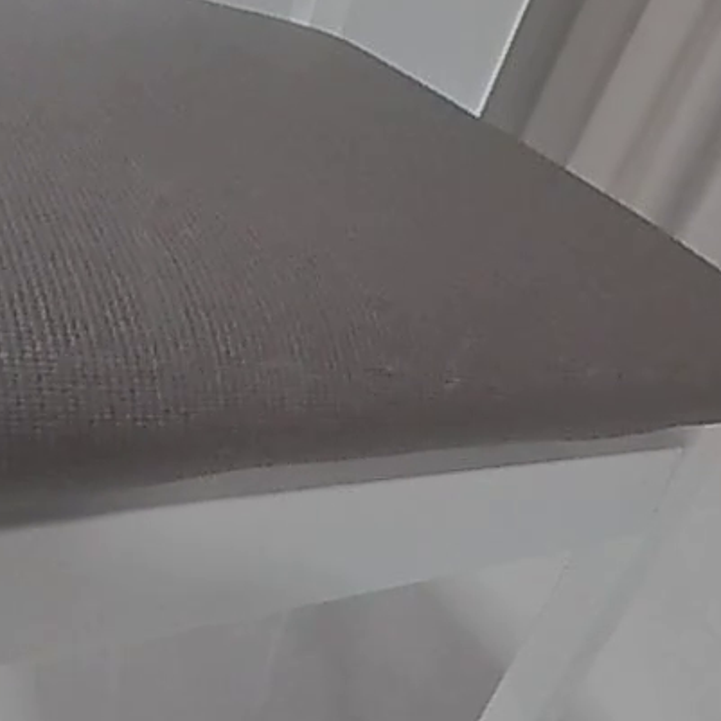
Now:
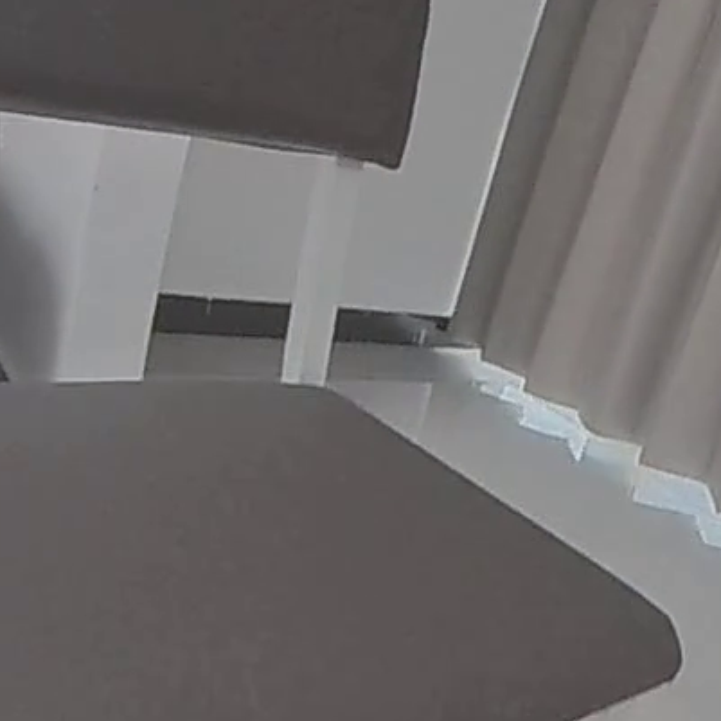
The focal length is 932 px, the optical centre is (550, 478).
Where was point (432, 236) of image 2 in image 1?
[467, 27]
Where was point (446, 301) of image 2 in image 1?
[479, 93]
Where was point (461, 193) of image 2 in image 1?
out of view
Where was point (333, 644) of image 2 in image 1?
[305, 232]
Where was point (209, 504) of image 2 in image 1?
[154, 74]
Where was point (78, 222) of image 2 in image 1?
out of view
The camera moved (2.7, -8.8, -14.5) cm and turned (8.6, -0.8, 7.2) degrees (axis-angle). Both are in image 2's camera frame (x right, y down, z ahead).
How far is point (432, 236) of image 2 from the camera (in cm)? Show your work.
Same point in image 1: (467, 27)
Lens distortion: too large to triangulate
Depth ≈ 229.3 cm
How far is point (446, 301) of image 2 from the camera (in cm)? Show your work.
Same point in image 1: (479, 93)
Lens distortion: too large to triangulate
Depth ≈ 243.0 cm
